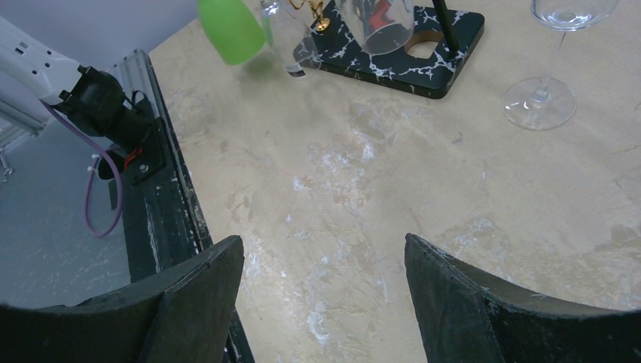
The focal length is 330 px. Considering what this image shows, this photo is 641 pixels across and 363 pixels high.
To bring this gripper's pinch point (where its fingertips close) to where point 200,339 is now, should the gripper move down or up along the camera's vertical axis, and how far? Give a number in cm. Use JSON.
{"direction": "down", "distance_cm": 2.0}

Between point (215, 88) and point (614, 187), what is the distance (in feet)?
1.924

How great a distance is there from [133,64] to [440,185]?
2.410ft

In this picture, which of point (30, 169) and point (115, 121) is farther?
point (30, 169)

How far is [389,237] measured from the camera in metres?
0.367

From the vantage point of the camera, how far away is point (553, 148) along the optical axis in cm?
34.9

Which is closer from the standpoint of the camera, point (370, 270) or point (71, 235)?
point (370, 270)

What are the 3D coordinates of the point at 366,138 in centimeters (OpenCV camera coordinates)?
(5.3, -6.4, 43.7)

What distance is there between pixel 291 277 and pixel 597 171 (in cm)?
34.2

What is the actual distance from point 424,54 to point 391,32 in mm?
160

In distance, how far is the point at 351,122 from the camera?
45.7cm

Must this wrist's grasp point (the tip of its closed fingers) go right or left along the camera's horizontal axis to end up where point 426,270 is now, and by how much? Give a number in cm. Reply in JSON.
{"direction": "right", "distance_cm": 3.7}

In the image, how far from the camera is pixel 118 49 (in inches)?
29.68

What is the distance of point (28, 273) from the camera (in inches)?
21.66

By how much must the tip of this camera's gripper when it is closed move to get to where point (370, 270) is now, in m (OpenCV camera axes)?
(0.050, 0.066, 0.210)

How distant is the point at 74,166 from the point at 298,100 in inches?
19.08

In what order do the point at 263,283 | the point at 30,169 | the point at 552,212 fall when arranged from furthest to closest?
the point at 30,169 > the point at 263,283 > the point at 552,212

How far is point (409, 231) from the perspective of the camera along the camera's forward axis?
1.189 feet

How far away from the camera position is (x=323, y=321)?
0.352 metres

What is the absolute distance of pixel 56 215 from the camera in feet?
1.948

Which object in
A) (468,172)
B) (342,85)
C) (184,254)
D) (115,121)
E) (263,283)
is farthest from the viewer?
(115,121)

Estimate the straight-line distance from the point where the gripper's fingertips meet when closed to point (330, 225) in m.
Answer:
0.251

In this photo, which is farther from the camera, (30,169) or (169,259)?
(30,169)

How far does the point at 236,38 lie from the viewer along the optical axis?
1.614ft

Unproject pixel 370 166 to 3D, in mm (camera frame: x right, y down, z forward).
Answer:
(56, -24, 415)

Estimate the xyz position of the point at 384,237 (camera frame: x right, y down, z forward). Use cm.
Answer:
(6.5, 5.7, 37.0)

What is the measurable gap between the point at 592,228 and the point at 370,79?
31.5 centimetres
